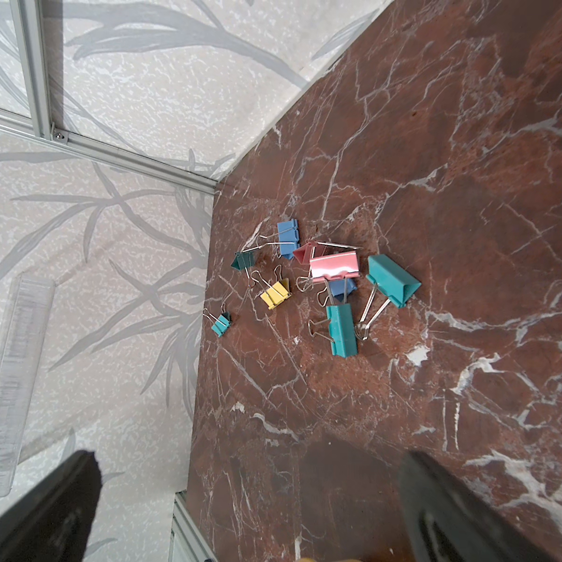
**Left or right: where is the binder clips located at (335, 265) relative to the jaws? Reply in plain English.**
To grasp the binder clips located at (335, 265), the jaws have to slide right.

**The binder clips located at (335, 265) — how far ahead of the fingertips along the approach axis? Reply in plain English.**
The approach-axis offset between the TCP and the binder clips located at (335, 265) is 0.253 metres.

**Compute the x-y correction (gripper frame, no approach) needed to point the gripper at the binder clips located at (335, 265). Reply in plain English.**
The in-plane displacement from the gripper axis to the binder clips located at (335, 265) amounts to 0.094 metres right and 0.050 metres down.

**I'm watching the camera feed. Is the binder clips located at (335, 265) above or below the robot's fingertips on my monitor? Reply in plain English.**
In the image, the binder clips located at (335, 265) is above the robot's fingertips.

